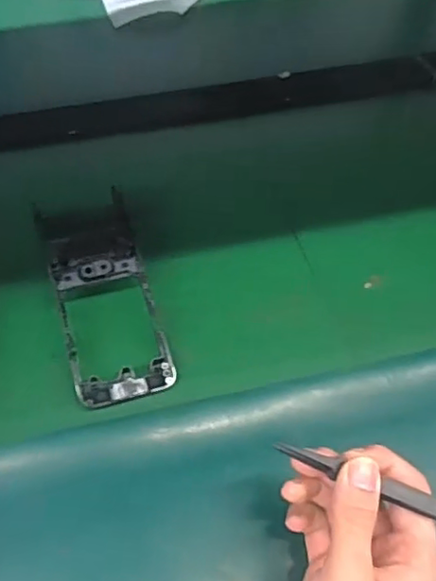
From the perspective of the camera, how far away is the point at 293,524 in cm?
34.7

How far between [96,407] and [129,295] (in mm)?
98

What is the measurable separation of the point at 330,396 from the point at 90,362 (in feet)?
0.57

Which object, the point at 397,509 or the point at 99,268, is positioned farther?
the point at 99,268

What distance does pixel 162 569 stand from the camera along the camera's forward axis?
0.38 m

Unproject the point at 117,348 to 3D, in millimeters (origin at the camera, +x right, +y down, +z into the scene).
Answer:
(-77, 44, 439)

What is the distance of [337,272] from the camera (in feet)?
1.67

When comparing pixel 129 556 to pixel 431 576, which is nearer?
pixel 431 576

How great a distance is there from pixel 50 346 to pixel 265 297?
0.18m

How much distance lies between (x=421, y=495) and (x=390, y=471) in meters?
0.02

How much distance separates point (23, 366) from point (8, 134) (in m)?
0.28

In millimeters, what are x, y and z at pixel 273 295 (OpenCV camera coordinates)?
(44, 4, 491)

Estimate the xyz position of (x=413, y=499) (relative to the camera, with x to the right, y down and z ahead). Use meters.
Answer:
(0.099, 0.107, 0.316)

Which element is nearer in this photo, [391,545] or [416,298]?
[391,545]

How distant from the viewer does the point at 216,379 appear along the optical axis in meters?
0.43

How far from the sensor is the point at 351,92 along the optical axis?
647mm

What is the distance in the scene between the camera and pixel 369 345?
46.2 centimetres

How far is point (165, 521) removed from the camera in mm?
392

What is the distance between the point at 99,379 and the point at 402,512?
0.21 metres

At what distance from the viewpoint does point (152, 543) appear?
386 millimetres

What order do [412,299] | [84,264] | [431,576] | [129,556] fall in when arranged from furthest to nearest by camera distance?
1. [412,299]
2. [84,264]
3. [129,556]
4. [431,576]

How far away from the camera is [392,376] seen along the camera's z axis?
44.2cm

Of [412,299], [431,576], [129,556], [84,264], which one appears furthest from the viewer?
[412,299]
